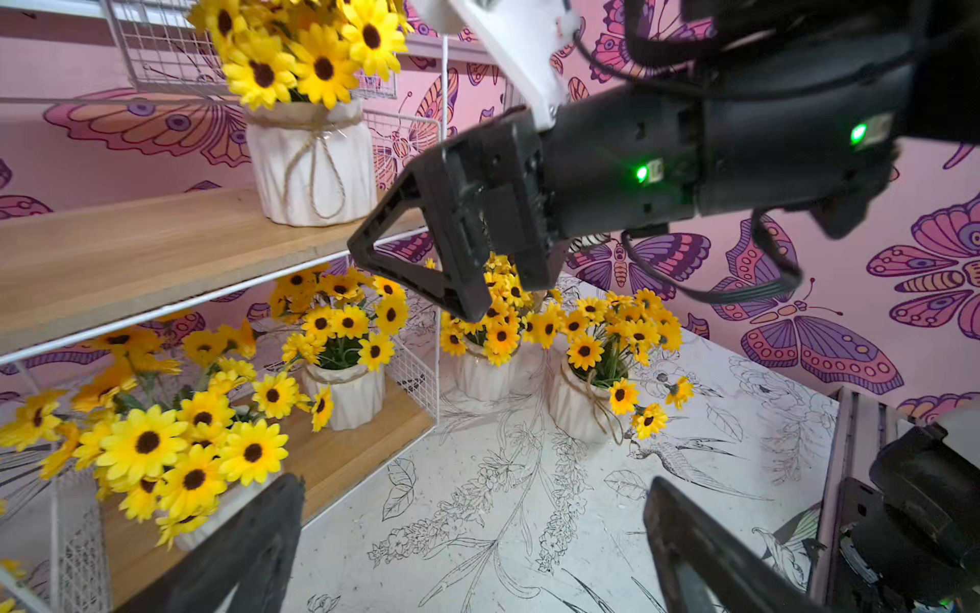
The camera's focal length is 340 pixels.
- Compute the lateral displacement of the sunflower pot @ column 308, row 143 from the center of the fingertips.
Options: 111 mm left | 111 mm right
- 111 mm left
- Along the approach axis only, how far from the fingertips to the sunflower pot @ column 308, row 143?
Options: 519 mm | 370 mm | 263 mm | 188 mm
- 188 mm
- I'm the arm. In my wrist camera, how far is the sunflower pot @ column 308, row 143 above or below where I'm pointing?
Options: 72 mm down | 72 mm up
- 72 mm up
